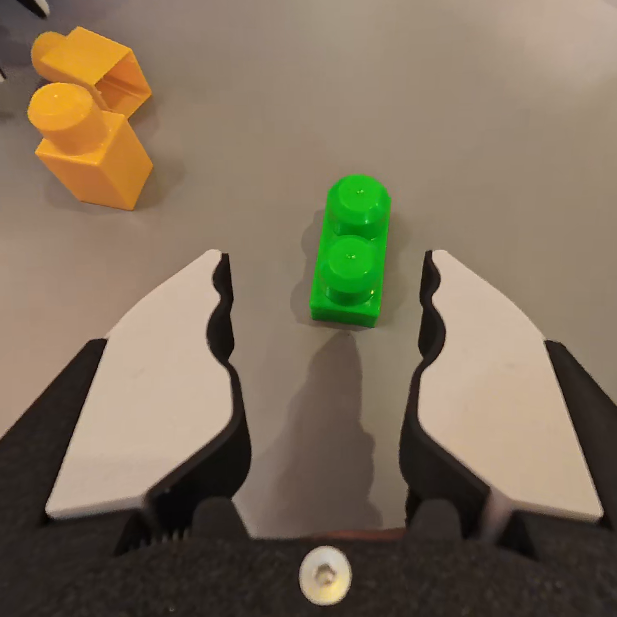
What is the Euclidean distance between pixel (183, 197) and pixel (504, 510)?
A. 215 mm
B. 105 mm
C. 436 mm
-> A
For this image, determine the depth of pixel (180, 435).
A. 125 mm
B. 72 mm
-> B
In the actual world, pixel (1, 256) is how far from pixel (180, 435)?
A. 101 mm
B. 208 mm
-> B
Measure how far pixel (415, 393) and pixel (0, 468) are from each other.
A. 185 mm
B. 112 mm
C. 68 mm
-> C
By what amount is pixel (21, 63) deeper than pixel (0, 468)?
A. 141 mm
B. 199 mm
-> B
